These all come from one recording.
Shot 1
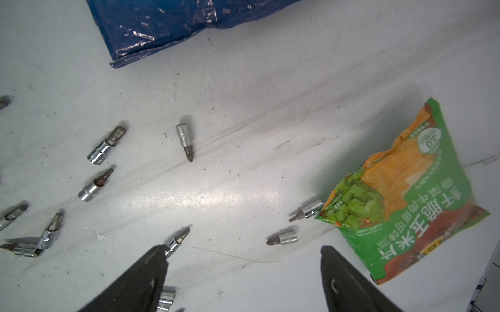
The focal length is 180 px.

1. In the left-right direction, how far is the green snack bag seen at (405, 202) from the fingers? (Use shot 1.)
14.5 cm to the right, approximately.
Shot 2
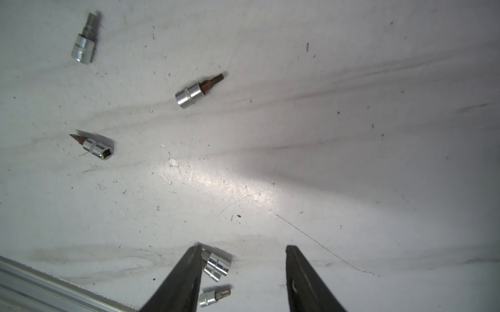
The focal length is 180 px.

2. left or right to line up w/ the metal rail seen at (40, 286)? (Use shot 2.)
Left for the metal rail seen at (40, 286).
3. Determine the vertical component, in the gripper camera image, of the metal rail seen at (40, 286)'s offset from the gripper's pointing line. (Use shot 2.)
Shift 14.4 cm down to line up.
